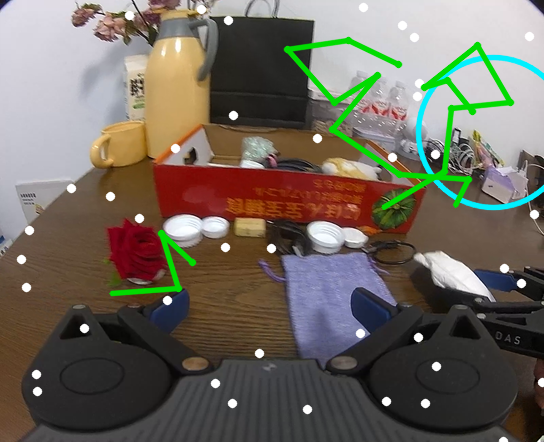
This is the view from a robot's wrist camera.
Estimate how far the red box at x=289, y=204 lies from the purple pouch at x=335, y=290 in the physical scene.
0.112 metres

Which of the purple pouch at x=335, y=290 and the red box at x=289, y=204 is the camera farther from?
the red box

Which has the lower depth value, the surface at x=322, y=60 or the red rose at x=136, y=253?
the red rose at x=136, y=253

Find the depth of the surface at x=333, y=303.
0.201 metres

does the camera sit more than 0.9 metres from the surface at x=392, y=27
no

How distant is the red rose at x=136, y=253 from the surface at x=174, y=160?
0.169 metres

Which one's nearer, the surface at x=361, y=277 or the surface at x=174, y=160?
the surface at x=361, y=277

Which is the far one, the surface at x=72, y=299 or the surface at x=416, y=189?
the surface at x=416, y=189

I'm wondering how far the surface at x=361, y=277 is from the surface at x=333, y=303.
0.044 metres

